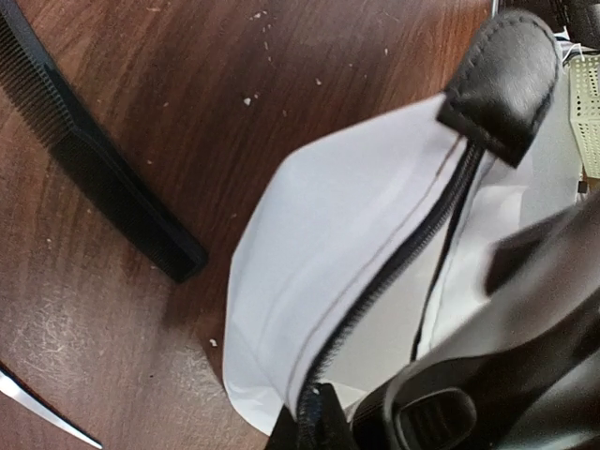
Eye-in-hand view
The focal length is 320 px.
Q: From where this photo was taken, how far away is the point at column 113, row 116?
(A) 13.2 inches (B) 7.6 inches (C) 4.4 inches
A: C
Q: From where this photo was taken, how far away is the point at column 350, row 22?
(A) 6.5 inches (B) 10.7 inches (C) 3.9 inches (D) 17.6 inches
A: A
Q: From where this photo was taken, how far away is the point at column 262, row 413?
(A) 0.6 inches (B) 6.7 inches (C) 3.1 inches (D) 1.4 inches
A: B
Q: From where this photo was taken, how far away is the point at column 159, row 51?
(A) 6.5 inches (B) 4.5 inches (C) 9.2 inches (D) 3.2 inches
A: B
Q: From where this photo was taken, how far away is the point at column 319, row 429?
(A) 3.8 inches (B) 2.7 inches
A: B
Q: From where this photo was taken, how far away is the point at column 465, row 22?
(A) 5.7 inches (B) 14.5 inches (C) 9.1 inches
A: C
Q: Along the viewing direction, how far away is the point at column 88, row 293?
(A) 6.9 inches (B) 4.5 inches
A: B
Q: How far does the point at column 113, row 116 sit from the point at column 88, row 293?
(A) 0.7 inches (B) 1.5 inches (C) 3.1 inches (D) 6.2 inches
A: C
